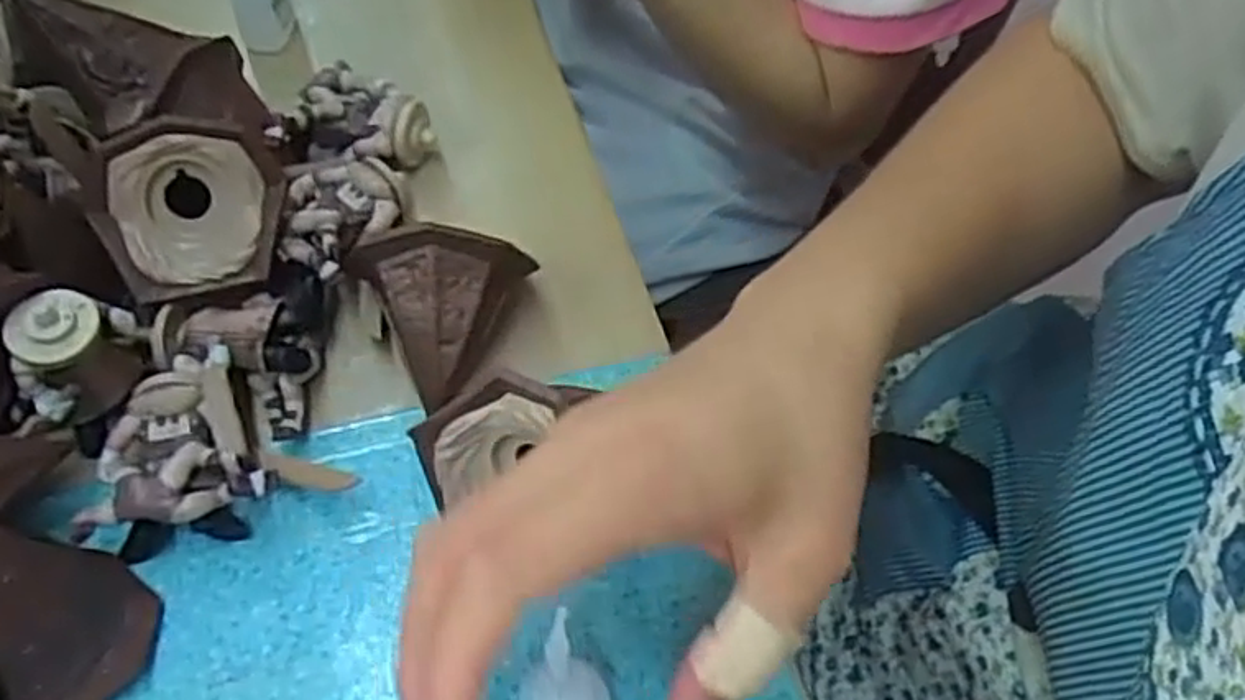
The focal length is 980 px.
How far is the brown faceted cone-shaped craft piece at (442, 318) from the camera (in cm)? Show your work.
Edge pixels: (357, 243), (447, 404)
Actual span: about 6.6 cm
Span in the image = sqrt((447 - 357)^2 + (404 - 243)^2) = 184 px
Depth = focal length * actual span / span in the image = 980 * 6.6 / 184 = 35.2 cm
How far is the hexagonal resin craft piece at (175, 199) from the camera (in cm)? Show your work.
Edge pixels: (88, 215), (281, 215)
Actual span: about 6.9 cm
Span in the image = 281 - 88 = 193 px
Depth = focal length * actual span / span in the image = 980 * 6.9 / 193 = 35.0 cm
